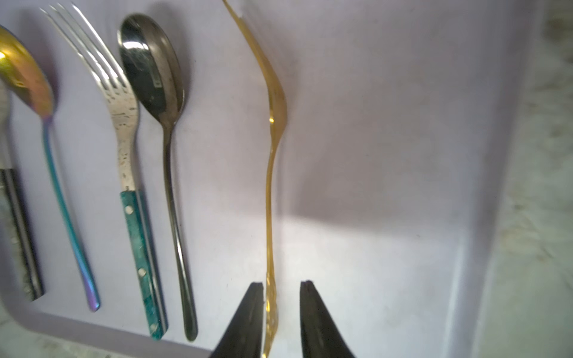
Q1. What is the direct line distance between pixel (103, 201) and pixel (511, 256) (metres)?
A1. 0.272 m

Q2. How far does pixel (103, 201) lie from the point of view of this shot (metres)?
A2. 0.156 m

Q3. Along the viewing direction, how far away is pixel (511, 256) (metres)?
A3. 0.111 m

